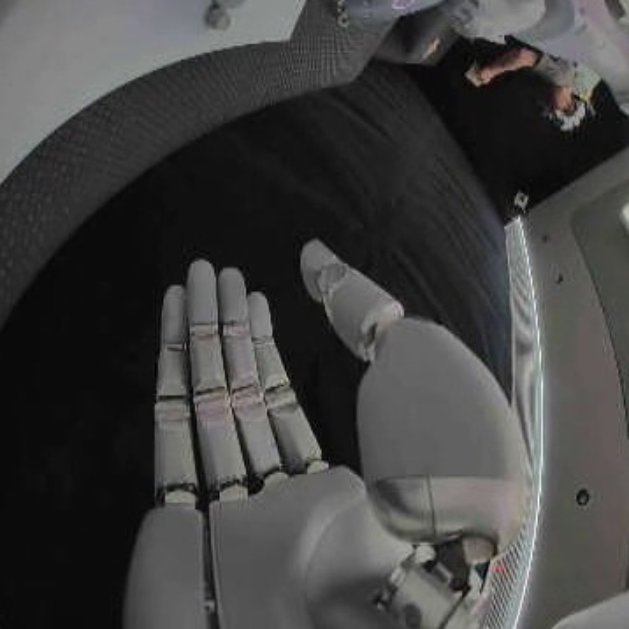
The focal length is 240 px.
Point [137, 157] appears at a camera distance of 9 inches.
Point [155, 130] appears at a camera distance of 9 inches.
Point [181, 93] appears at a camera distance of 8 inches.
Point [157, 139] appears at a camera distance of 9 inches.
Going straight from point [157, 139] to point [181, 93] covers 2 inches.
